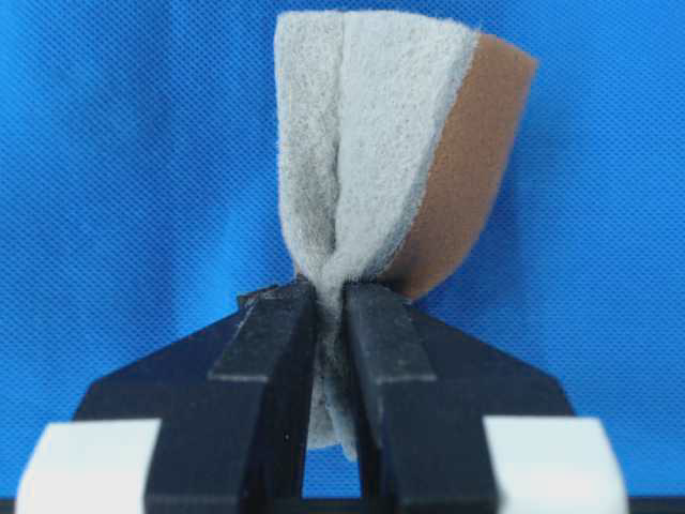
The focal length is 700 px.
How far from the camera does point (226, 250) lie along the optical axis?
0.17 metres

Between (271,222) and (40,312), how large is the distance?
2.39 inches

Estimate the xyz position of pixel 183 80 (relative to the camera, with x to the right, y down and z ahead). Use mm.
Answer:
(-35, -42, 158)

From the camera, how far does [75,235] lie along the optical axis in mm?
165

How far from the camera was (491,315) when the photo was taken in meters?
0.17

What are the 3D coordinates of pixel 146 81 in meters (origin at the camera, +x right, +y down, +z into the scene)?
(-0.044, -0.042, 0.158)

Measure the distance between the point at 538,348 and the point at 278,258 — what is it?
2.65 inches

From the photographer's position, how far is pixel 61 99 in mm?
158

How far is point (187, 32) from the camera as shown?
0.16 m

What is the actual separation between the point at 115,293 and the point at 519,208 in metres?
0.10

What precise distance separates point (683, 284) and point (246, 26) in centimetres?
11.9

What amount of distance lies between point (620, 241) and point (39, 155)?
13.8 cm

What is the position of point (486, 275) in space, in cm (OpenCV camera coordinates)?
(3.6, 0.2, 16.9)

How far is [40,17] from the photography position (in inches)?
6.09

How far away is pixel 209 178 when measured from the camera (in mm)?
163

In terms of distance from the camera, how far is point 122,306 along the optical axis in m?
0.17

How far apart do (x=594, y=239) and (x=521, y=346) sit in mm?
31

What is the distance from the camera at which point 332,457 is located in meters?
0.18
